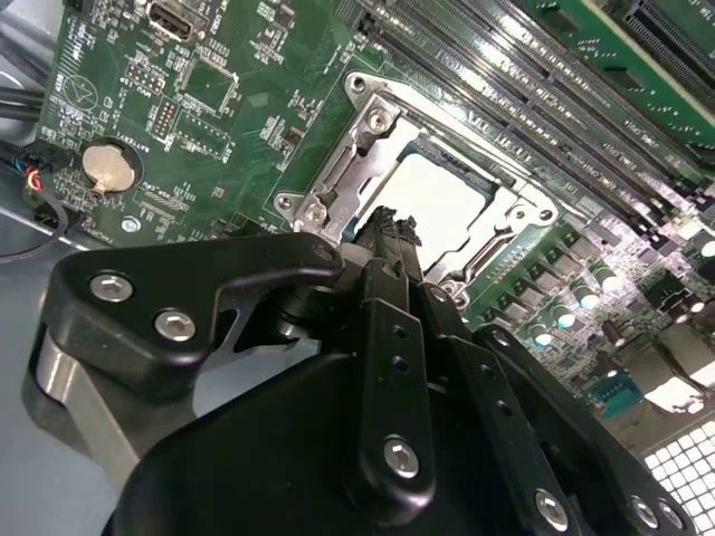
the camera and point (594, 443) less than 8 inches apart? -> yes
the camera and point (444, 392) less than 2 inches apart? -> no
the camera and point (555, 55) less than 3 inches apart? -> no
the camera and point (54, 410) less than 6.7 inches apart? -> yes
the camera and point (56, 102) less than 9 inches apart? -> yes
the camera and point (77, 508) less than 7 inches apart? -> no
